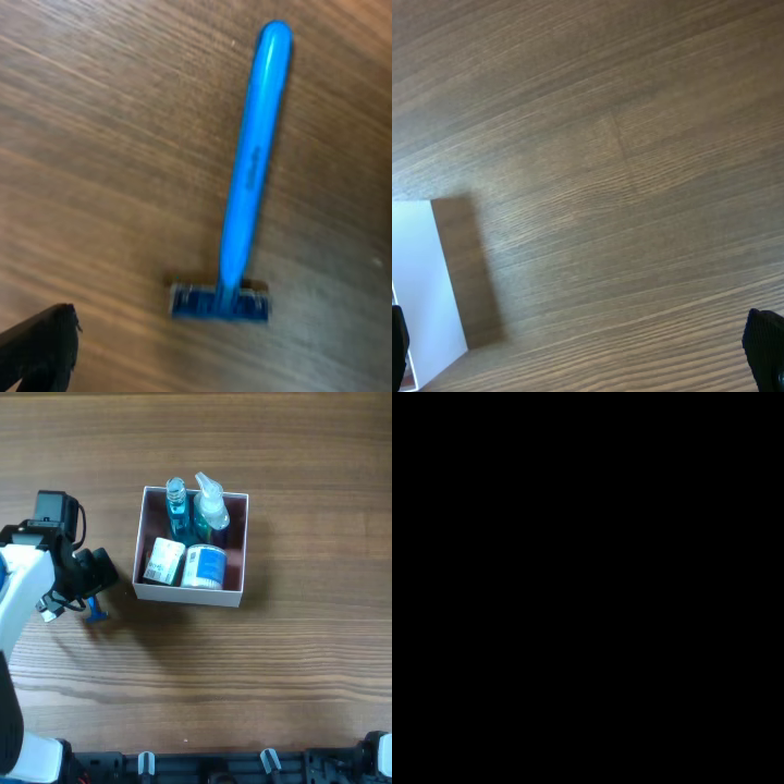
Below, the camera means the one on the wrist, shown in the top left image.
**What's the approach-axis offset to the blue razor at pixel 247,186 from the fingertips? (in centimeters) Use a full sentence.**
To be level with the blue razor at pixel 247,186, the gripper must still advance 4 cm.

